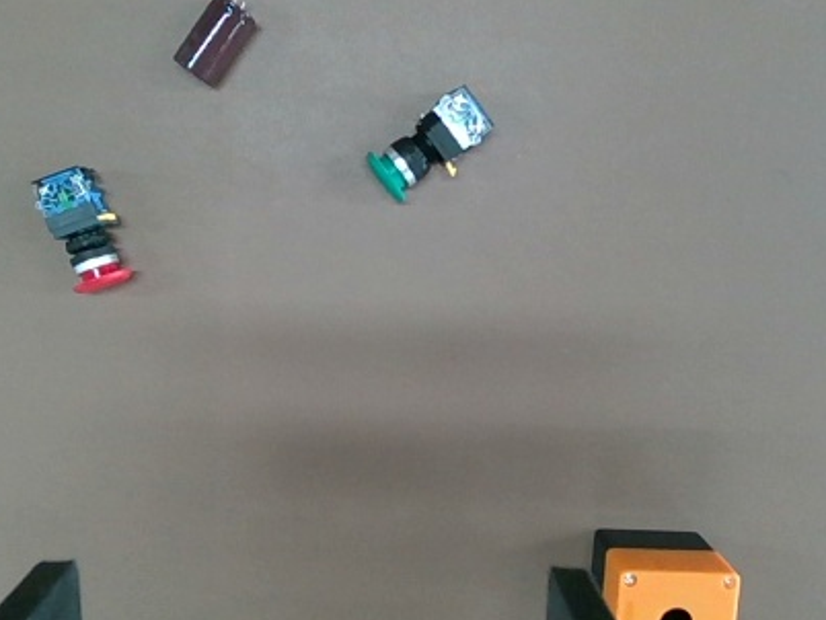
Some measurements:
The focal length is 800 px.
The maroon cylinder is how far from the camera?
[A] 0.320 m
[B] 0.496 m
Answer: B
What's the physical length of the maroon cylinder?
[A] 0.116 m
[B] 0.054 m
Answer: B
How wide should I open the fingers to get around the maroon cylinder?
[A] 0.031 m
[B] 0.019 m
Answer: A
